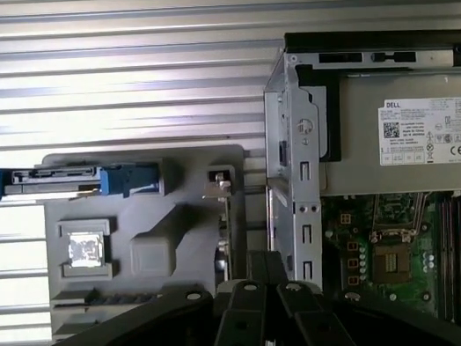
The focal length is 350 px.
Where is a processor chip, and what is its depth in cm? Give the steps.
Position in the image: (85, 245)
Edges: (86, 232), (86, 267)
Size in pixels = 267 - 232 = 35 px
Physical size ~ 3.6 cm
Distance from the camera = focal length * physical size / size in pixels = 350 * 3.6 / 35 = 36.0 cm
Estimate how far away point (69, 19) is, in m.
0.38
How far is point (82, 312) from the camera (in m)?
0.37
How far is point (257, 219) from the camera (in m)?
0.38
